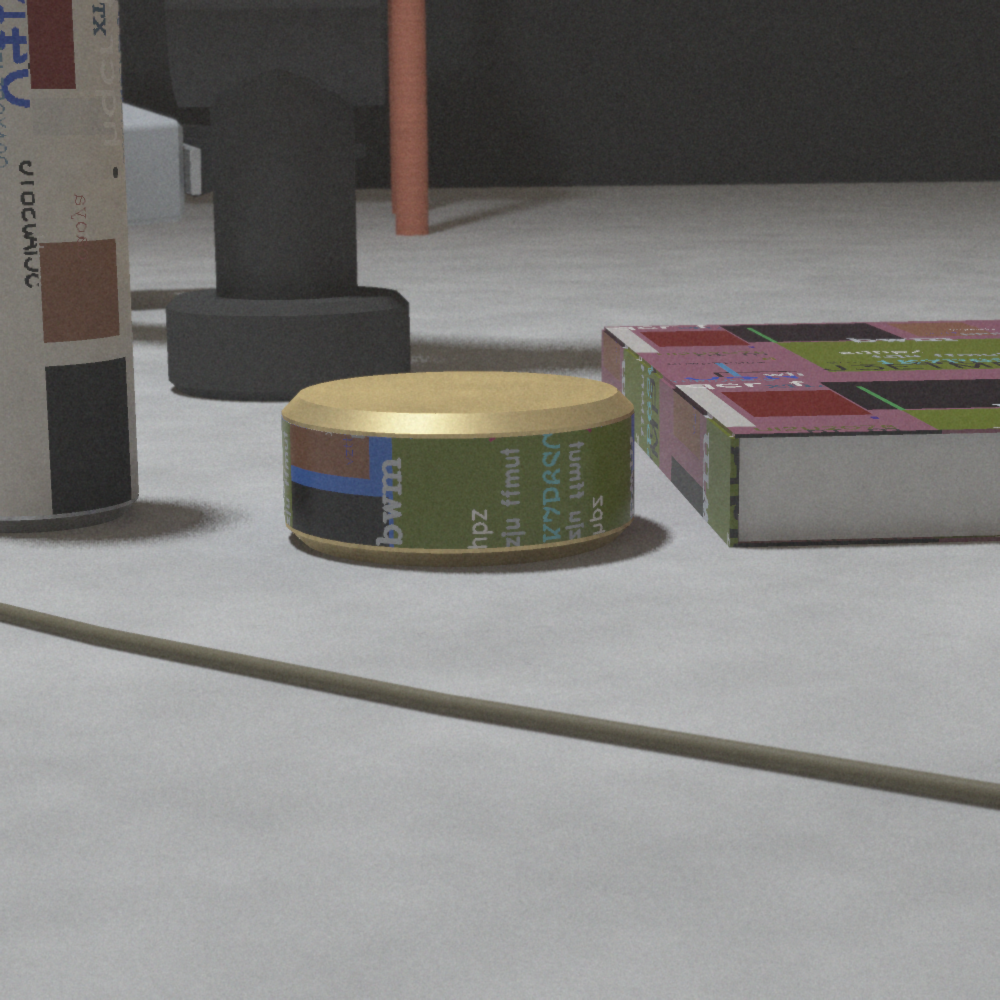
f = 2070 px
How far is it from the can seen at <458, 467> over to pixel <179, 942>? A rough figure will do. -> approx. 21 centimeters
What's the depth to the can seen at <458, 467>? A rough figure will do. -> approx. 46 centimeters
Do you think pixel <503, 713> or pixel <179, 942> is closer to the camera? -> pixel <179, 942>
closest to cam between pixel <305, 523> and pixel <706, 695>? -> pixel <706, 695>
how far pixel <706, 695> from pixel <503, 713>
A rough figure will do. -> approx. 4 centimeters
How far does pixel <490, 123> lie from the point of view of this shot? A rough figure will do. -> approx. 283 centimeters
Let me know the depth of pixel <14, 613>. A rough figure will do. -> approx. 42 centimeters
